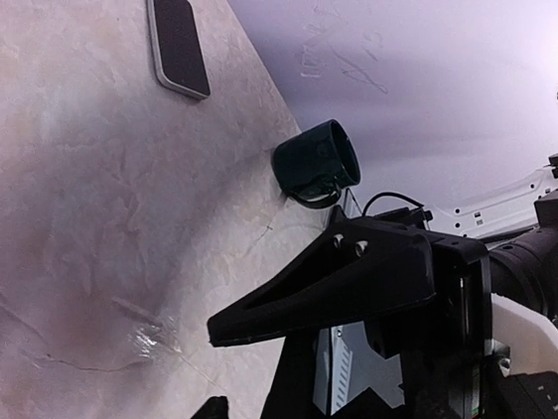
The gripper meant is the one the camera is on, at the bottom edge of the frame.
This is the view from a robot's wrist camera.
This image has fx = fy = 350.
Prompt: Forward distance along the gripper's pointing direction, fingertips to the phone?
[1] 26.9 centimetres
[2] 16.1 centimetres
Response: 1

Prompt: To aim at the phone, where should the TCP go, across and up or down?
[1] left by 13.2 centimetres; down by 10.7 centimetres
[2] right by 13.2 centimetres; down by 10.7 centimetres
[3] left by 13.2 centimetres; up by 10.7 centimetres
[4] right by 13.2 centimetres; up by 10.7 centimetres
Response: 3

